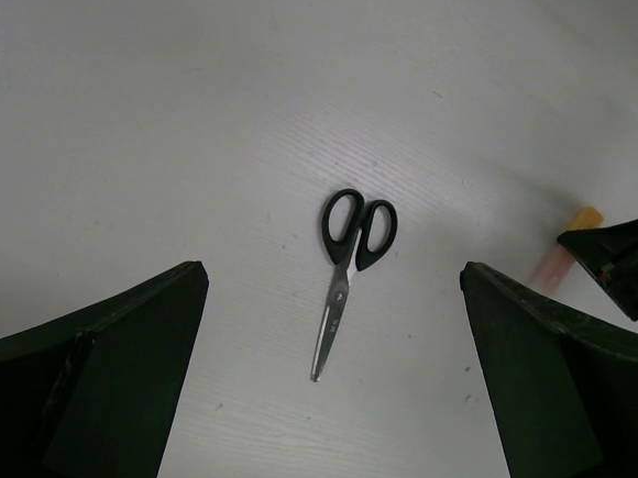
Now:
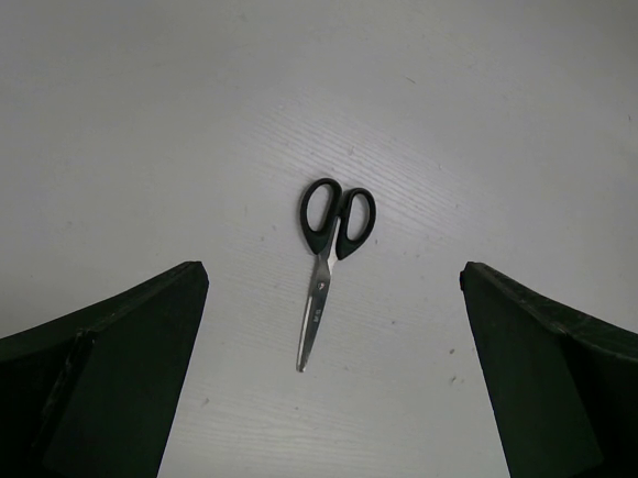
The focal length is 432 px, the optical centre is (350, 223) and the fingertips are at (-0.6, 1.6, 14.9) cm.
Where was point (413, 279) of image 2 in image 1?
[431, 294]
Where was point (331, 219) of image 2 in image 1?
[352, 230]
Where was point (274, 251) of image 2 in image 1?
[294, 259]
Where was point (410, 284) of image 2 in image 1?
[429, 298]
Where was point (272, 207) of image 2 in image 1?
[294, 216]
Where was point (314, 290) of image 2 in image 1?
[332, 300]
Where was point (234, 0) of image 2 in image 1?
[266, 9]
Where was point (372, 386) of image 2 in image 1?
[385, 400]
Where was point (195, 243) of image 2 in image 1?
[216, 247]
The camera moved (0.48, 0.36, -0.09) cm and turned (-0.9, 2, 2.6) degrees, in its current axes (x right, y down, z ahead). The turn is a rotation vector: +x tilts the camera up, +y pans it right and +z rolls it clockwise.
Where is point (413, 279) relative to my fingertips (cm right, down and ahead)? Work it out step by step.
In image 1: (431, 294)
Lens distortion: small
With the camera's turn undone = (431, 294) rotated by (0.9, -2, -2.6) degrees = (418, 283)
Parallax in x = 418 − 413 = 5 px, too small to triangulate
Estimated depth ≈ 38.5 cm
Right of the camera = (x − centre x) × depth / focal length = (413 − 350) × 38.5 / 432 = 5.6 cm
Down from the camera = (y − centre y) × depth / focal length = (279 − 223) × 38.5 / 432 = 5.0 cm
From the fingertips = (right, down, depth) − fingertips = (5.6, 5.0, 38.5) − (-0.6, 1.6, 14.9) = (6.2, 3.4, 23.6) cm
Would the fingertips close on that exact spot? no
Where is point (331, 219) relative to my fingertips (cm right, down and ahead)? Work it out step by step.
In image 1: (352, 230)
Lens distortion: small
With the camera's turn undone = (352, 230) rotated by (0.9, -2, -2.6) degrees = (337, 223)
Parallax in x = 337 − 331 = 6 px, too small to triangulate
Estimated depth ≈ 34.8 cm
Right of the camera = (x − centre x) × depth / focal length = (331 − 350) × 34.8 / 432 = -1.5 cm
Down from the camera = (y − centre y) × depth / focal length = (219 − 223) × 34.8 / 432 = -0.3 cm
From the fingertips = (right, down, depth) − fingertips = (-1.5, -0.3, 34.8) − (-0.6, 1.6, 14.9) = (-0.9, -1.9, 19.9) cm
Would the fingertips close on that exact spot? no
